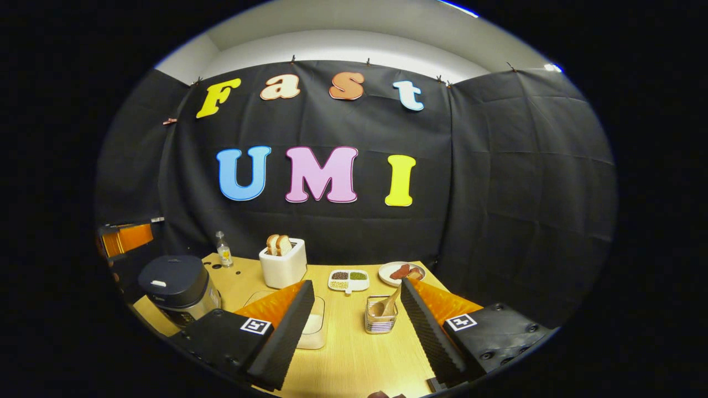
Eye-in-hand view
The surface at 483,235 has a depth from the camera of 32in.
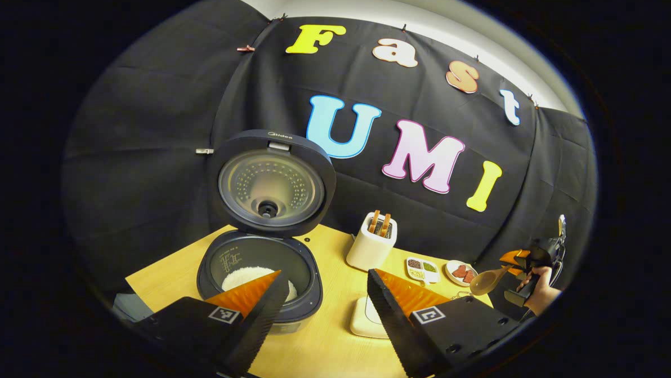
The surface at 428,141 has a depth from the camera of 29in.
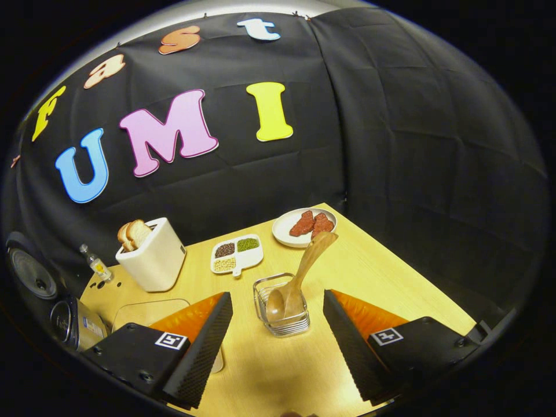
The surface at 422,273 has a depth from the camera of 27in.
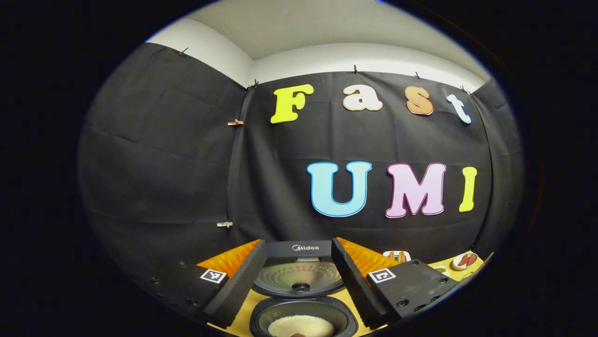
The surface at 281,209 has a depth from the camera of 31in.
